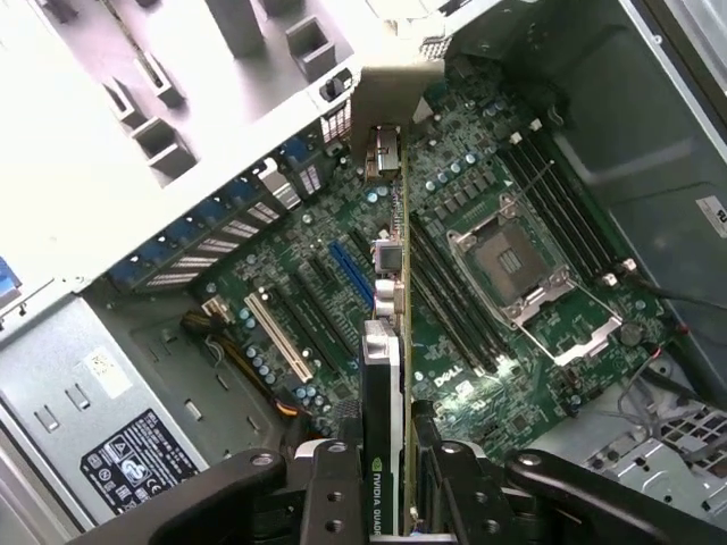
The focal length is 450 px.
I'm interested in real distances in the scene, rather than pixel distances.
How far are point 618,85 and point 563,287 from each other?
162mm

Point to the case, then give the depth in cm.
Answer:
[636, 112], 28.8 cm

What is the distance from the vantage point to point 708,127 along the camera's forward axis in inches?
9.40

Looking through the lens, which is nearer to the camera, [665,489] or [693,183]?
[693,183]

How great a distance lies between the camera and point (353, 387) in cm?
38.6

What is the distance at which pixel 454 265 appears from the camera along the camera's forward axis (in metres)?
0.386

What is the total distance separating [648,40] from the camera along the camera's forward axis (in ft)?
0.776

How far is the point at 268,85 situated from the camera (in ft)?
1.290

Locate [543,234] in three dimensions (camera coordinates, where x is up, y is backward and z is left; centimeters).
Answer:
(3.8, -38.8, -15.8)

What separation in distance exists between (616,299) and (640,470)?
0.473 feet

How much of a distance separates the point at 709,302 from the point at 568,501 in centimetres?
31.3

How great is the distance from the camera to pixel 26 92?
39.2 centimetres

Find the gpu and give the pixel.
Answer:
(393, 340)

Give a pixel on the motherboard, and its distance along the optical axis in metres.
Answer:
(461, 152), 0.384 metres

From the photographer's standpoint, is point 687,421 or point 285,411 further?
point 687,421

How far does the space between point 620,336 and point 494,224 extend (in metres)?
0.148

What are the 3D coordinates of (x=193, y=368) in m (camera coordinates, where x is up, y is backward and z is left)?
(-0.061, -0.301, 0.114)

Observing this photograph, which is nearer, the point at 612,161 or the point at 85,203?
the point at 612,161

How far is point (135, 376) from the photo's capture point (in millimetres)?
236

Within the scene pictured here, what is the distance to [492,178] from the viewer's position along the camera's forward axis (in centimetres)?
37.9
